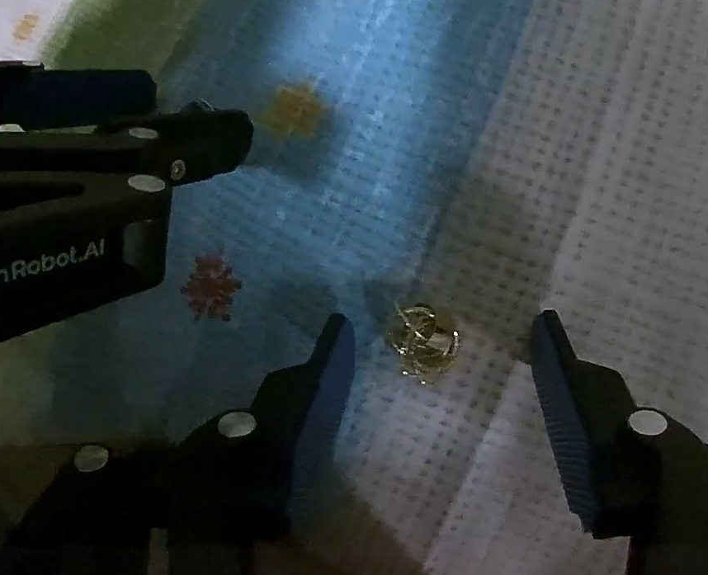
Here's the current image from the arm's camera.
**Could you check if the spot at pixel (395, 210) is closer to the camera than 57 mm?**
No.

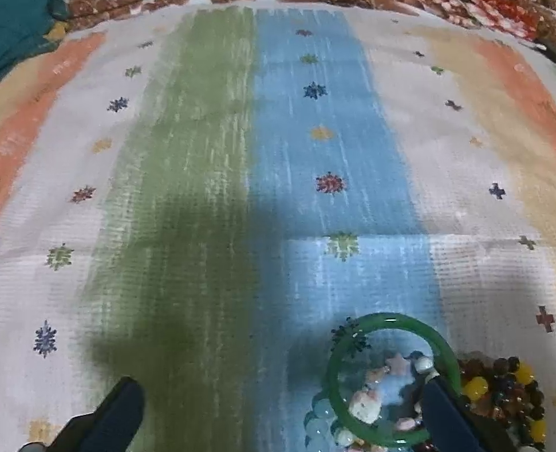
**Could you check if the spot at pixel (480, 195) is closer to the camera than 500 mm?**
Yes.

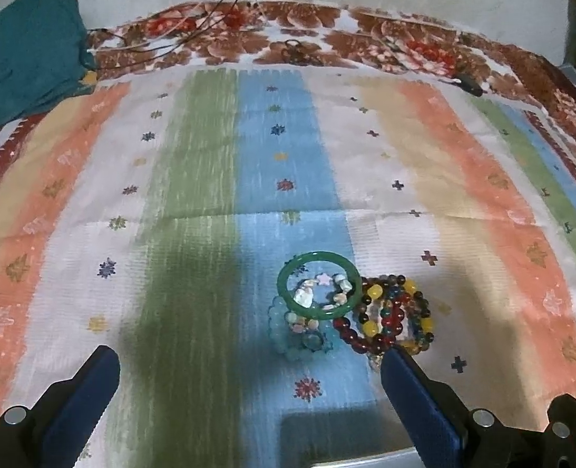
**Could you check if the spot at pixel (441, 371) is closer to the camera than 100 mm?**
No.

